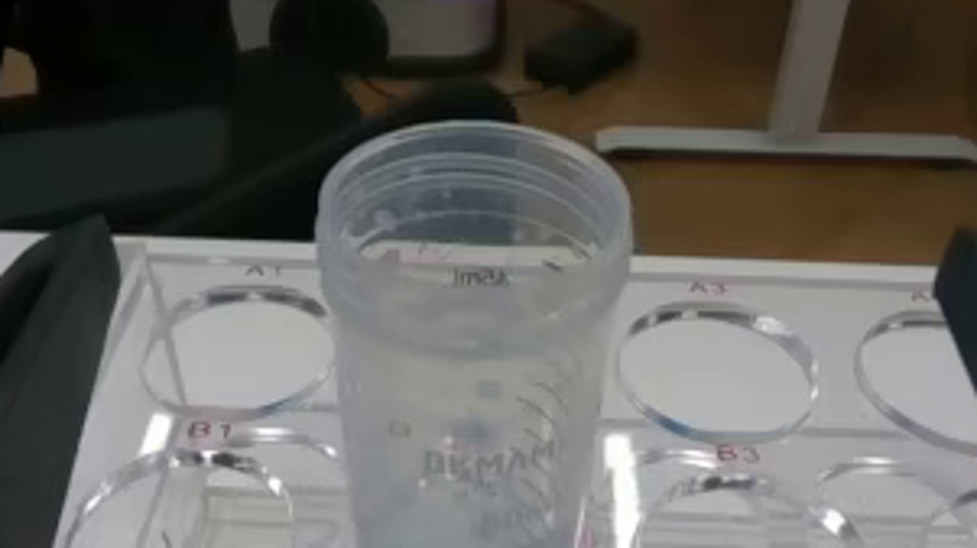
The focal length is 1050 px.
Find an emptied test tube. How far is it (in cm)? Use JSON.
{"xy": [475, 209], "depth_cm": 10.8}
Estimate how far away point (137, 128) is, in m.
0.44
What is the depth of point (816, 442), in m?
0.15
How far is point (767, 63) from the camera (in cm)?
187.8
